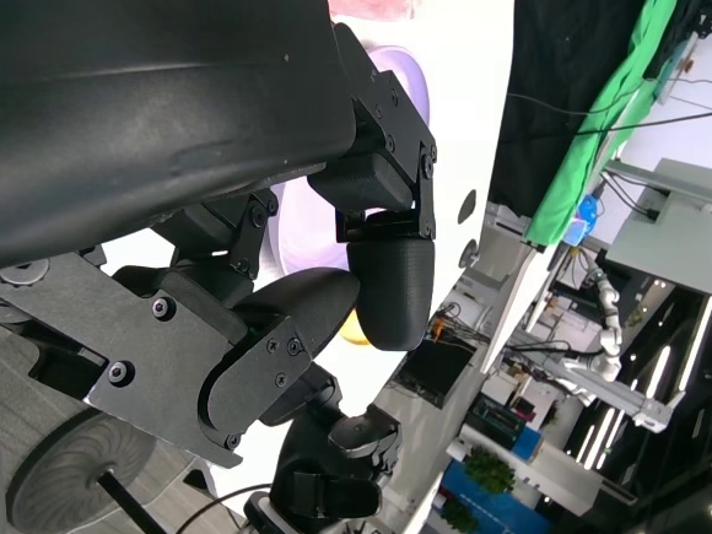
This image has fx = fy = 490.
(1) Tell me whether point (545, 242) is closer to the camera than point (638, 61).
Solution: no
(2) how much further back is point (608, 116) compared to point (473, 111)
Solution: about 302 millimetres
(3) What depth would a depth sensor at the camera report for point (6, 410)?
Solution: about 1042 millimetres
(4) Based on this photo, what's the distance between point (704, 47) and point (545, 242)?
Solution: about 1041 millimetres
